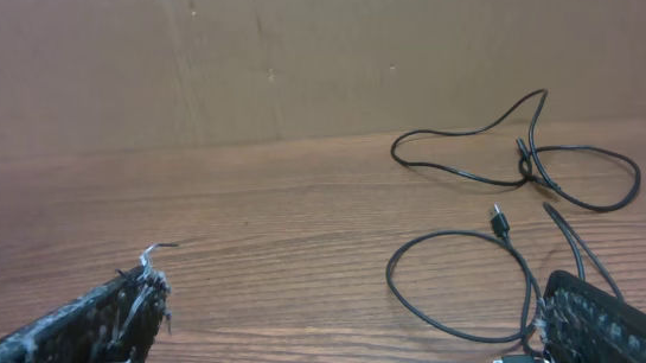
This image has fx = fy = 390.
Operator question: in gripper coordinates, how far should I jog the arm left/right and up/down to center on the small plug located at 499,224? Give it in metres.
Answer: right: 0.137 metres, then down: 0.154 metres
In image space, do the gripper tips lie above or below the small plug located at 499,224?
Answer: below
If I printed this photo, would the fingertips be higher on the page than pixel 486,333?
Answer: yes
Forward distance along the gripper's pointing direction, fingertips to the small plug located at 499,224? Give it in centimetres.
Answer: 24.0 centimetres
